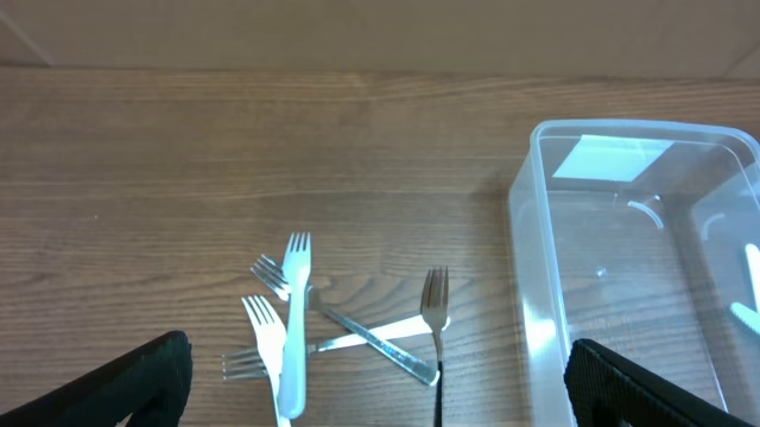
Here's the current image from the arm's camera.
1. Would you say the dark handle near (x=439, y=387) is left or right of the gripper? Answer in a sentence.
The side of the gripper that the dark handle near (x=439, y=387) is on is the right.
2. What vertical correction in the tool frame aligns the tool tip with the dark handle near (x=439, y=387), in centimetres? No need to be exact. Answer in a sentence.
In the eye-in-hand camera, the up/down gap between the gripper's aim and the dark handle near (x=439, y=387) is 20 cm down.
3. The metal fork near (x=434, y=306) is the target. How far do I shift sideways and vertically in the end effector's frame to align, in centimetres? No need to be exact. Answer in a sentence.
The alignment correction needed for the metal fork near (x=434, y=306) in the end effector's frame is 5 cm to the right and 16 cm down.
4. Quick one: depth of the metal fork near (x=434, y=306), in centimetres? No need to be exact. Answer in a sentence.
The camera sees the metal fork near (x=434, y=306) at a depth of 35 cm.
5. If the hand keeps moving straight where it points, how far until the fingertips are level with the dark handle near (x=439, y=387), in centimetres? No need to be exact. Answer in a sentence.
Projected onto the approach axis, the distance from the fingertips to the dark handle near (x=439, y=387) comes to 16 cm.
